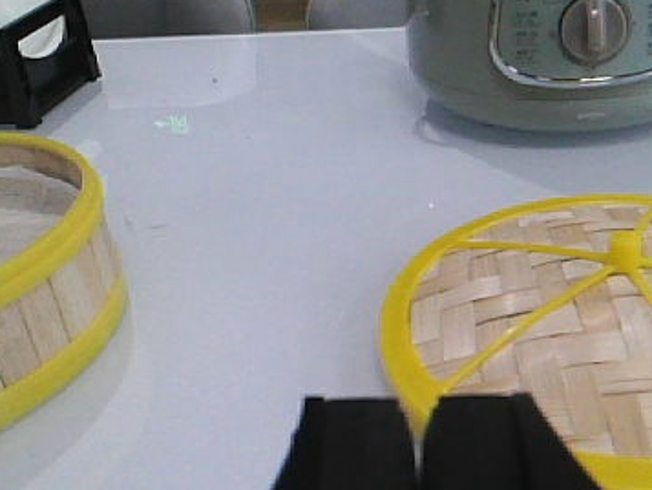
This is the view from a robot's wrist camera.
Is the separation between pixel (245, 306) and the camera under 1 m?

Yes.

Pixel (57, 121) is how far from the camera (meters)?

The camera is 0.742 m from pixel (57, 121).

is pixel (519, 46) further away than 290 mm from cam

Yes.

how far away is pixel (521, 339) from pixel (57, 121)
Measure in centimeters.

It comes to 49.8 cm.

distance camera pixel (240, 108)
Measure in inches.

Roughly 28.5 in from the viewpoint.

